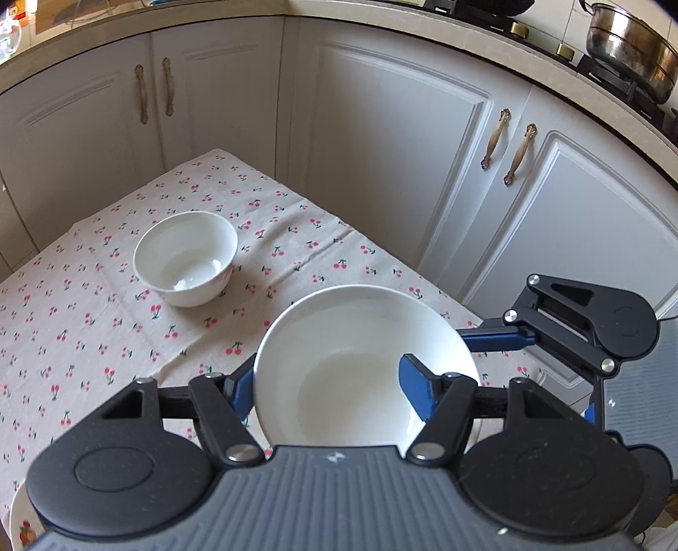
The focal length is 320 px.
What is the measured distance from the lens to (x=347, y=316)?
0.541 feet

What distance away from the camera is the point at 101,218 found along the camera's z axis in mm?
366

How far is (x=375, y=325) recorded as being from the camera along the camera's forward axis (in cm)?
16.9

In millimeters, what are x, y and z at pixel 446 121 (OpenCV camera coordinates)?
(235, -347, 578)

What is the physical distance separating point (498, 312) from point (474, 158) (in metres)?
0.40

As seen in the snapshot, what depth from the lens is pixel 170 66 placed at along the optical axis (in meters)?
0.50

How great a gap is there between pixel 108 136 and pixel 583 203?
3.226ft

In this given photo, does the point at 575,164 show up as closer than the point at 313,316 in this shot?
No

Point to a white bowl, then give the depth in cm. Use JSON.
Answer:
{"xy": [351, 360], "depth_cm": 16.5}

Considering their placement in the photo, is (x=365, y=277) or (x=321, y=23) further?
(x=321, y=23)

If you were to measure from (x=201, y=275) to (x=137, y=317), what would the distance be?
87 millimetres

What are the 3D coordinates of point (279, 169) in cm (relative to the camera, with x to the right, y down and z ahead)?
(-19.3, -39.1, 101.5)

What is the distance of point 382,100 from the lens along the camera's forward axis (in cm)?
64.0

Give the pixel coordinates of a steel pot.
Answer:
(631,31)

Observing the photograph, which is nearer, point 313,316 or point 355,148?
point 313,316

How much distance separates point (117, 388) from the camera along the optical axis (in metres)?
0.24

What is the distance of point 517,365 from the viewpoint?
11.91 inches

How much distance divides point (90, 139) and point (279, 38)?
556 mm

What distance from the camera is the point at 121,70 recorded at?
0.42 meters

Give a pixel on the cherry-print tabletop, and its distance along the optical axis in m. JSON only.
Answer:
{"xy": [85, 339], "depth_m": 0.257}
